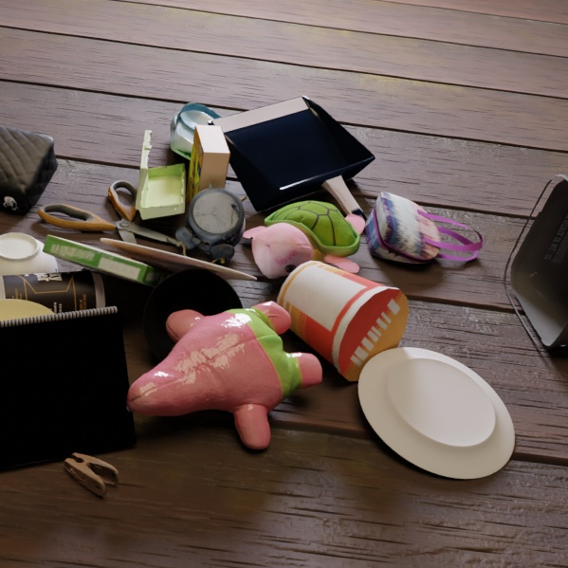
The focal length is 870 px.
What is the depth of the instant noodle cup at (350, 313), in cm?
108.5
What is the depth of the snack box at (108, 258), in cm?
110.9
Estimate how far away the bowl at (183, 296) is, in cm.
106.6
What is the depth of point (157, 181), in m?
1.287
